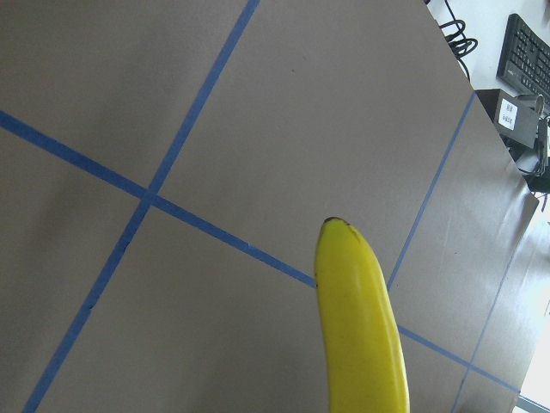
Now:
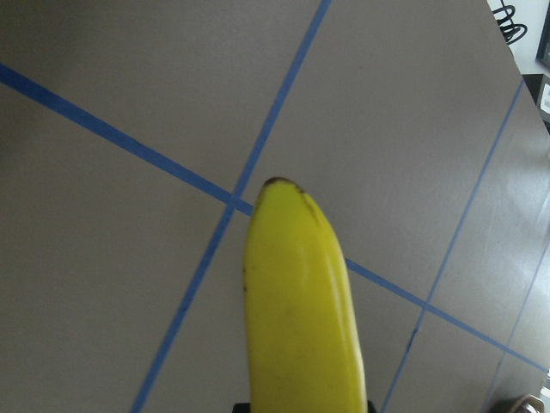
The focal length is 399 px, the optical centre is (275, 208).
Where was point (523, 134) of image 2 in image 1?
[478, 146]
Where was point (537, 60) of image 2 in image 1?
[498, 77]
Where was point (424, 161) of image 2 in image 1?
[367, 167]
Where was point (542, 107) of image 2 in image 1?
[501, 122]
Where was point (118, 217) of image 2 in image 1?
[14, 207]
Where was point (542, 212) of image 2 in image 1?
[503, 225]
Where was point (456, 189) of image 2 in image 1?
[405, 198]
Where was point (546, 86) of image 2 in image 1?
[504, 101]
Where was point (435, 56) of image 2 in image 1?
[375, 63]
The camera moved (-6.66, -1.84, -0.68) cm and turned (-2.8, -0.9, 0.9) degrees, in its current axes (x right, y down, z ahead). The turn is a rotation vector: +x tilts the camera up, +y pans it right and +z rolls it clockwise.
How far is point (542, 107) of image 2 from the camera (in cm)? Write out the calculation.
In image 1: (501, 122)
Lens distortion: small
Corrected for the turn = (501, 122) rotated by (2.8, 0.9, -0.9) degrees = (511, 97)
Shift in x = 511 − 542 = -31 px
Pixels from centre = 511 − 275 = 236 px
Depth = (focal length × move right − pixels from centre × move ahead) / shift = (399 × (-6.66) − 236 × (-0.68)) / (-31) = (-2657.34 − (-160.48)) / (-31) = -2496.86 / (-31) = 80.5 cm
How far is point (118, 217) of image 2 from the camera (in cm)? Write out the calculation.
In image 1: (14, 207)
Lens distortion: small
Corrected for the turn = (14, 207) rotated by (2.8, 0.9, -0.9) degrees = (22, 192)
Shift in x = 22 − 118 = -96 px
Pixels from centre = 22 − 275 = -253 px
Depth = (focal length × move right − pixels from centre × move ahead) / shift = (399 × (-6.66) − (-253) × (-0.68)) / (-96) = (-2657.34 − 172.04) / (-96) = -2829.38 / (-96) = 29.5 cm
